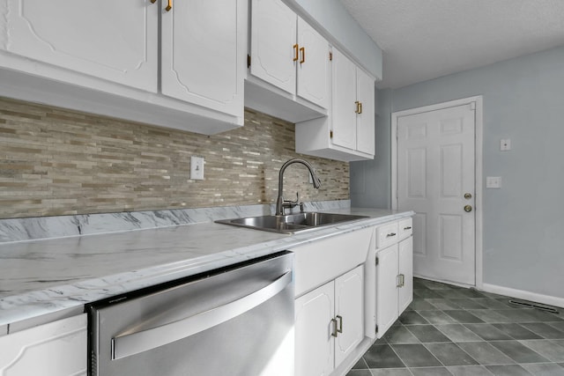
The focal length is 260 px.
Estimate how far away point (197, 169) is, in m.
1.384
